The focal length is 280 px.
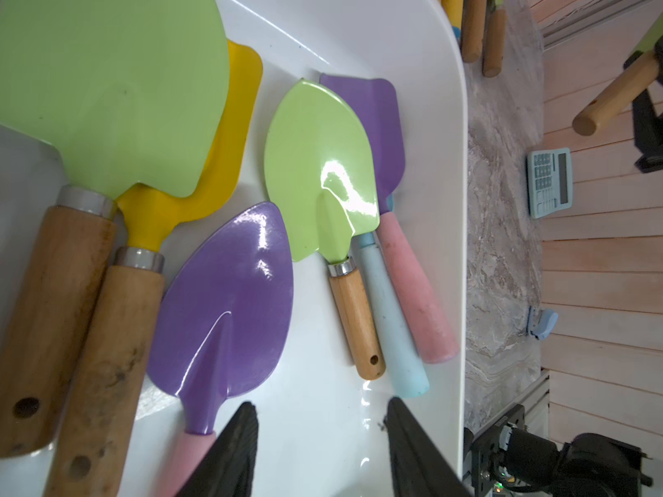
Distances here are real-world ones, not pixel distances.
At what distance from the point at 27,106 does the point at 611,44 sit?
89.6cm

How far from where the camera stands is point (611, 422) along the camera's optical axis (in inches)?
22.67

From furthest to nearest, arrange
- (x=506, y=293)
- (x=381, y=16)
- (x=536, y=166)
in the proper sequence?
(x=536, y=166)
(x=506, y=293)
(x=381, y=16)

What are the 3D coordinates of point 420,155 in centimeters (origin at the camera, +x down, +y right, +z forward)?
(-6.7, 6.8, 21.7)

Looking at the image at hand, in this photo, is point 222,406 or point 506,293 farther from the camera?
point 506,293

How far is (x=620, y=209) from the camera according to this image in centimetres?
57.6

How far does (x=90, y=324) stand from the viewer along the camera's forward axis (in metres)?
0.103

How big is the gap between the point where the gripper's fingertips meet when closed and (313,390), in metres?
0.104

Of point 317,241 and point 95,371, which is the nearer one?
point 95,371

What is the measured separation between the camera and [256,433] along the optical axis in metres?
0.092

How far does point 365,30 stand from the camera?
187 millimetres

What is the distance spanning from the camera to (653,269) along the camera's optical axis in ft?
1.786

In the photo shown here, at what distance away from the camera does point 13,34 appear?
8.2 cm

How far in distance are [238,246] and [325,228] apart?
0.061m

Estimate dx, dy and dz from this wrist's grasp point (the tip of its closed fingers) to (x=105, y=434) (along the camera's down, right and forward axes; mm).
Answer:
(8, -76, -1)

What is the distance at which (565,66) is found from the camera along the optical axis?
0.636m

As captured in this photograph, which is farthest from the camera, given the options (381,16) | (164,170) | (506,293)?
(506,293)

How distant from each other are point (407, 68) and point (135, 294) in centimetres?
21.9

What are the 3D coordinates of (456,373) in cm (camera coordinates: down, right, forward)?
(8.0, 8.5, 19.2)

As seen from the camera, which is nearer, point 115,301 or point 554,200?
point 115,301

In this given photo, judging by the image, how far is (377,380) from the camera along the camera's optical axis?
22.2 centimetres

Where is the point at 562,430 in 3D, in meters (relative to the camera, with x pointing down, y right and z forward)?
(0.380, 0.513, 0.628)

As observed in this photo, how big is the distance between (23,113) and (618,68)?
881 mm

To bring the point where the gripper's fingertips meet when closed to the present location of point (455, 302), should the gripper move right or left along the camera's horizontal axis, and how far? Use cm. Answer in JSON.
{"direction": "right", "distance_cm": 8.8}

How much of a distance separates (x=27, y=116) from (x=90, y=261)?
0.048 m

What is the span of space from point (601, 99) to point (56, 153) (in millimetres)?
389

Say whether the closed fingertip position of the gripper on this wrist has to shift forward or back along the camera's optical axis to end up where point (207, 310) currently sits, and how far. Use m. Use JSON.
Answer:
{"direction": "forward", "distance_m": 0.043}
